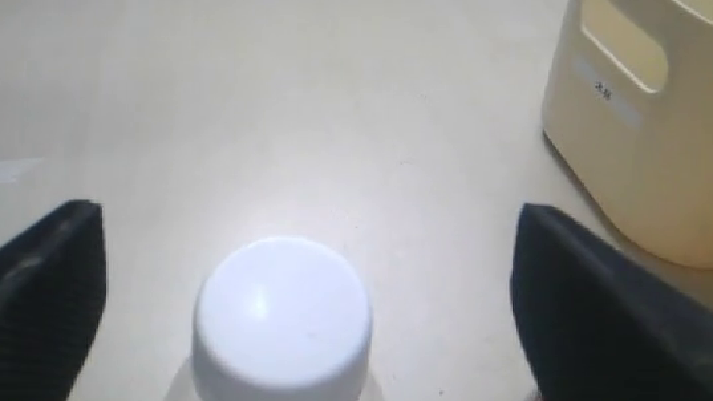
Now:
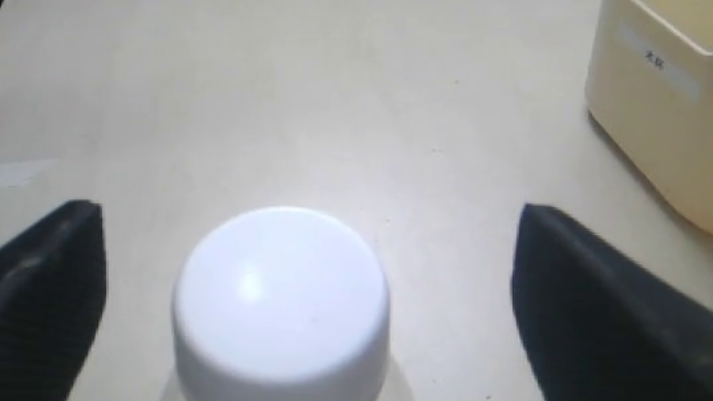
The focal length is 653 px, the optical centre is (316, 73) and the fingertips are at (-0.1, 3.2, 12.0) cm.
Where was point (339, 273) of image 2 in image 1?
[332, 296]
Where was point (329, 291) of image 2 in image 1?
[324, 311]
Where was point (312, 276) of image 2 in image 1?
[310, 298]
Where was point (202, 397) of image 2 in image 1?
[220, 399]
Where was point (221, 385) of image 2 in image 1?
[236, 389]
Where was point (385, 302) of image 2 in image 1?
[369, 320]
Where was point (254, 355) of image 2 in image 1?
[263, 364]
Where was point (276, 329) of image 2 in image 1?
[281, 343]
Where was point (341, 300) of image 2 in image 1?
[334, 319]
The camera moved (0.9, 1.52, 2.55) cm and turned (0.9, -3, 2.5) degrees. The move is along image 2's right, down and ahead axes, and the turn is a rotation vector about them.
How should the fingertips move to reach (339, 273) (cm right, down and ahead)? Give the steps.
Match in image 1: (332, 296)
Lens distortion: small
With the camera's turn undone = (332, 296) rotated by (-0.9, 3, -2.5) degrees = (376, 307)
Shift in x = 376 - 339 = 37 px
Pixels from centre = 376 - 316 = 60 px
Depth = (focal length × move right - pixels from centre × move ahead) / shift = (653 × 0.9 - 60 × 2.55) / 37 = (587.7 - 153) / 37 = 434.7 / 37 = 11.7 cm
Right of the camera = (x - centre x) × depth / focal length = (339 - 316) × 11.7 / 653 = 0.4 cm
Down from the camera = (y - centre y) × depth / focal length = (273 - 73) × 11.7 / 653 = 3.6 cm
Offset = (right, down, depth) - fingertips = (0.4, 3.6, 11.7) - (-0.1, 3.2, 12.0) = (0.5, 0.4, -0.3) cm
Between the fingers? yes
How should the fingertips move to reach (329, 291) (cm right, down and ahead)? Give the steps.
Match in image 1: (324, 311)
Lens distortion: small
With the camera's turn undone = (324, 311) rotated by (-0.9, 3, -2.5) degrees = (369, 322)
Shift in x = 369 - 329 = 40 px
Pixels from centre = 369 - 316 = 53 px
Depth = (focal length × move right - pixels from centre × move ahead) / shift = (653 × 0.9 - 53 × 2.55) / 40 = (587.7 - 135.15) / 40 = 452.55 / 40 = 11.3 cm
Right of the camera = (x - centre x) × depth / focal length = (329 - 316) × 11.3 / 653 = 0.2 cm
Down from the camera = (y - centre y) × depth / focal length = (291 - 73) × 11.3 / 653 = 3.8 cm
Offset = (right, down, depth) - fingertips = (0.2, 3.8, 11.3) - (-0.1, 3.2, 12.0) = (0.3, 0.6, -0.7) cm
Between the fingers? yes
